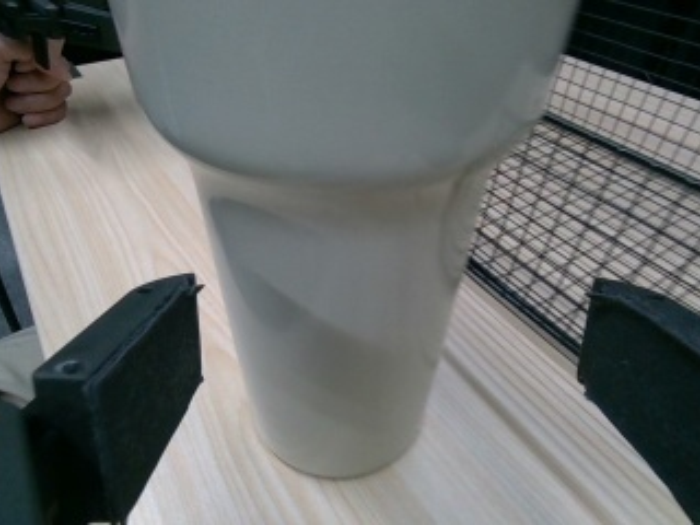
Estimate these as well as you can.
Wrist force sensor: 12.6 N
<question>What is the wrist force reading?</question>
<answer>The wrist force sensor reads 12.6 N.</answer>
<question>Pick the nearer of the spot at x=438, y=377 and the basket @ x=648, y=165. Answer in a sentence.</question>
<answer>Of the spot at x=438, y=377 and the basket @ x=648, y=165, nearest the camera position is the spot at x=438, y=377.</answer>
<question>How far is the spot at x=515, y=458 from where the picture was taken? Answer in a sentence.</question>
<answer>The spot at x=515, y=458 lies at roughly 19.8 centimetres from the camera.</answer>
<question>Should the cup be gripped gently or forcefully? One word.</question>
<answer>Gently</answer>
<question>Say how much deeper the spot at x=305, y=364 sits than the tumbler @ x=340, y=272. Answer in a sentence.</question>
<answer>Measured from the camera, the spot at x=305, y=364 sits behind the tumbler @ x=340, y=272 by 2.7 centimetres.</answer>
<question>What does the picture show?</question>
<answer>A pale tumbler stands on a light wood-grain table between two dark gripper jaws, with a black wire mesh basket on the right and part of a person's hand at the upper left.</answer>
